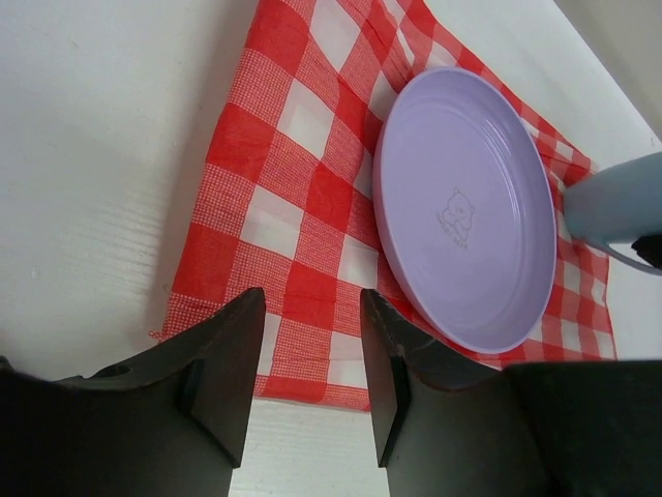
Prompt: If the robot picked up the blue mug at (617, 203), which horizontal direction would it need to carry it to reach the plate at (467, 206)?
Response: left

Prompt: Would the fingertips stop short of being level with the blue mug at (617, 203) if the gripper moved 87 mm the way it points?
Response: yep

